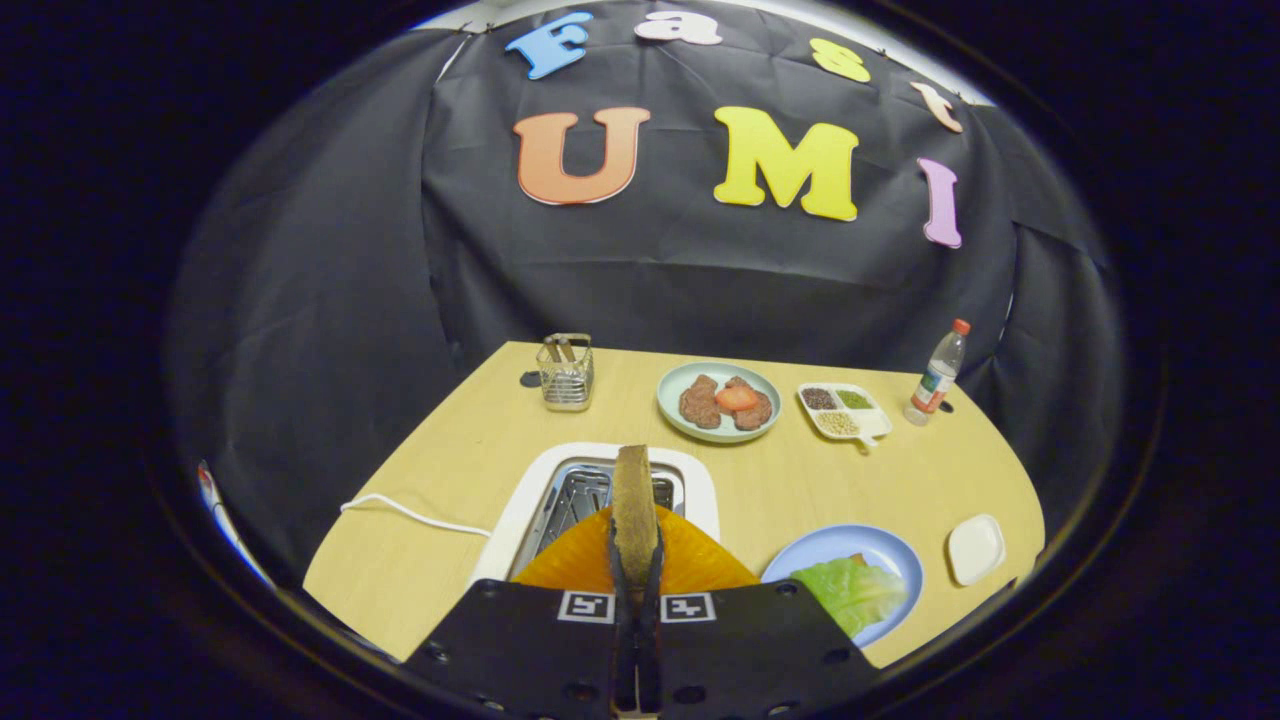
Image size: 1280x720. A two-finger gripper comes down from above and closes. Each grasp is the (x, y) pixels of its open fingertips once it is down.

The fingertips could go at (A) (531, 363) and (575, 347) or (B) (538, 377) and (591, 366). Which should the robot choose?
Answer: A

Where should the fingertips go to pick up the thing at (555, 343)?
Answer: [[532, 364], [576, 348]]

